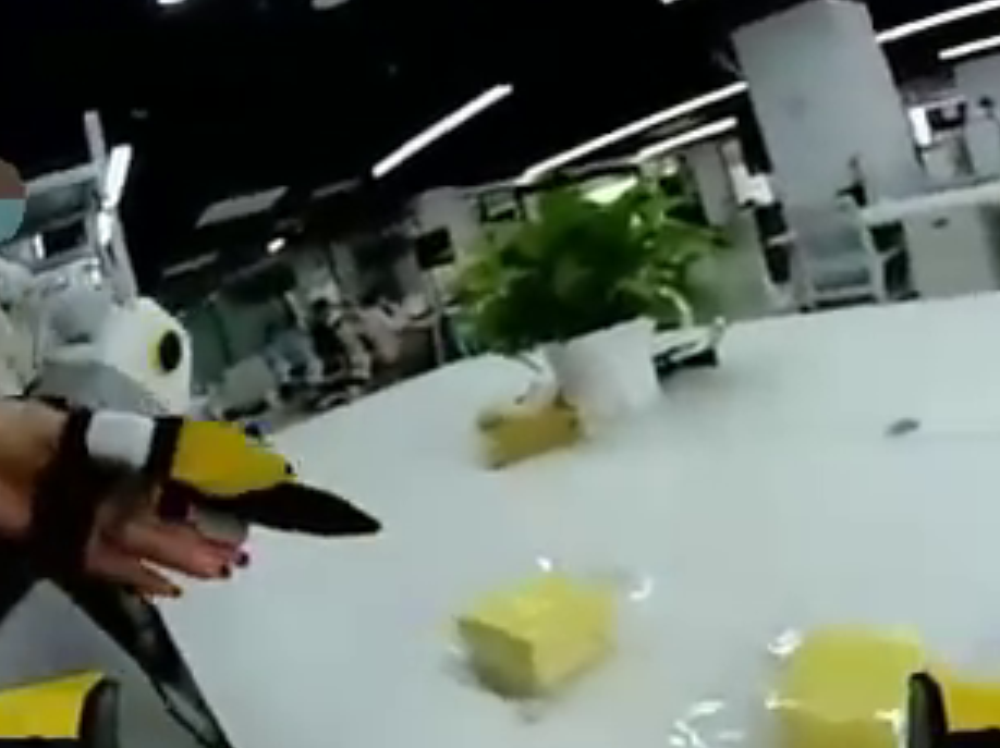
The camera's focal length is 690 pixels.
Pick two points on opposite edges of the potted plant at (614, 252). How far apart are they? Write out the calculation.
Physical size ≈ 27.4 cm
Opposite edges: (545, 355), (655, 192)
Size in the image = √((655 - 545)² + (355 - 192)²) = 197 px
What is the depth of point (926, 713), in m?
0.08
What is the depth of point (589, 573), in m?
0.54
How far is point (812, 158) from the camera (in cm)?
483.5
